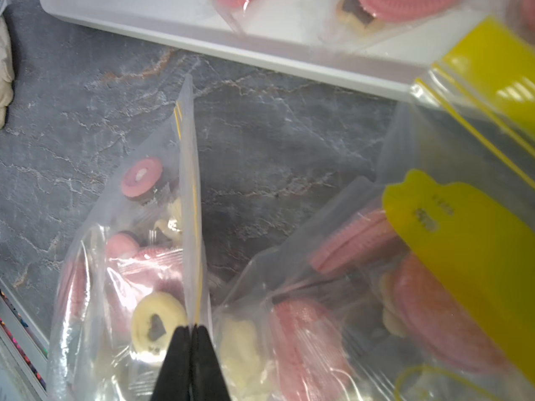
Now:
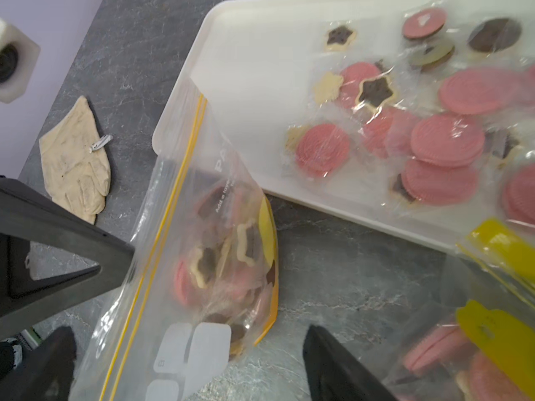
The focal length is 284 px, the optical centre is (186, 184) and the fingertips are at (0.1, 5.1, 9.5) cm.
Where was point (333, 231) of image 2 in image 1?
[257, 92]
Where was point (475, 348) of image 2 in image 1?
[403, 245]
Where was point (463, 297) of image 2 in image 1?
[406, 166]
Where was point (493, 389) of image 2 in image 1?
[420, 301]
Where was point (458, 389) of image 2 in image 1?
[375, 298]
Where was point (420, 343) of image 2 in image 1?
[335, 237]
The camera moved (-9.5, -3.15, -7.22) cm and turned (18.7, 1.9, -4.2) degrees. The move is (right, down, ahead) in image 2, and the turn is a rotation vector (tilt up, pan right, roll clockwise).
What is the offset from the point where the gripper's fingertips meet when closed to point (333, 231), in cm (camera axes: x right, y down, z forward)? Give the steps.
Match in image 1: (257, 92)
Lens distortion: small
With the camera's turn undone = (257, 92) rotated by (-18.7, -1.9, 4.2) degrees = (247, 193)
Parallax in x = 247 - 333 = -86 px
Pixels from centre = 247 - 186 = 61 px
Depth = (focal length × move right - pixels from centre × move ahead) / parallax = (284 × (-9.5) - 61 × (-7.22)) / (-86) = (-2698 - (-440.42)) / (-86) = -2257.58 / (-86) = 26.3 cm
Right of the camera ≈ 13.7 cm
Down from the camera ≈ 4.1 cm
From the fingertips = (right, down, depth) - fingertips = (13.7, 4.1, 26.3) - (0.1, 5.1, 9.5) = (13.6, -1.0, 16.8) cm
Is that point where the fingertips would close? no
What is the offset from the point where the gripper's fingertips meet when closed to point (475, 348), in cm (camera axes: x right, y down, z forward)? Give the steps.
Match in image 1: (403, 245)
Lens distortion: small
With the camera's turn undone = (403, 245) rotated by (-18.7, -1.9, 4.2) degrees = (409, 369)
Parallax in x = 409 - 475 = -66 px
Pixels from centre = 409 - 186 = 223 px
Depth = (focal length × move right - pixels from centre × move ahead) / parallax = (284 × (-9.5) - 223 × (-7.22)) / (-66) = (-2698 - (-1610.06)) / (-66) = -1087.94 / (-66) = 16.5 cm
Right of the camera ≈ 16.9 cm
Down from the camera ≈ 9.0 cm
From the fingertips = (right, down, depth) - fingertips = (16.9, 9.0, 16.5) - (0.1, 5.1, 9.5) = (16.8, 3.9, 7.0) cm
Is that point where the fingertips would close? no
